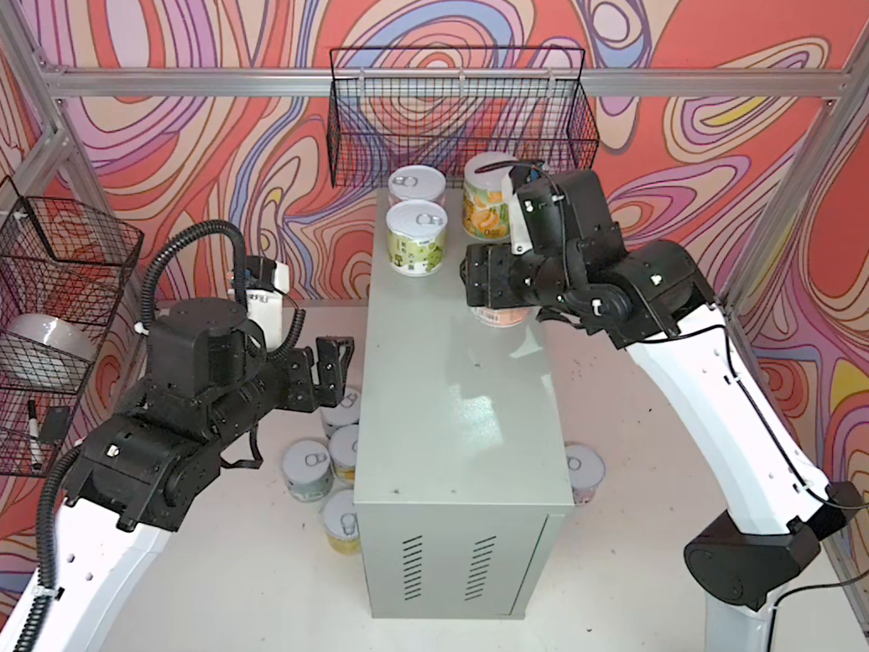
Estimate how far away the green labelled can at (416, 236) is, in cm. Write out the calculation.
Opposite edges: (416, 196), (416, 275)
Real size ≈ 10.0 cm
Size in pixels = 275 - 196 = 79 px
Focal length ≈ 610 px
Distance = focal length * real size / size in pixels = 610 * 10.0 / 79 = 77.2 cm
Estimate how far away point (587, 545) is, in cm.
93.0
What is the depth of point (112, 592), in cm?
41.1
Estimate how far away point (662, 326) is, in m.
0.465
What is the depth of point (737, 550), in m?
0.494
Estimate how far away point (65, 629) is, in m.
0.387
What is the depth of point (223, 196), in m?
1.090
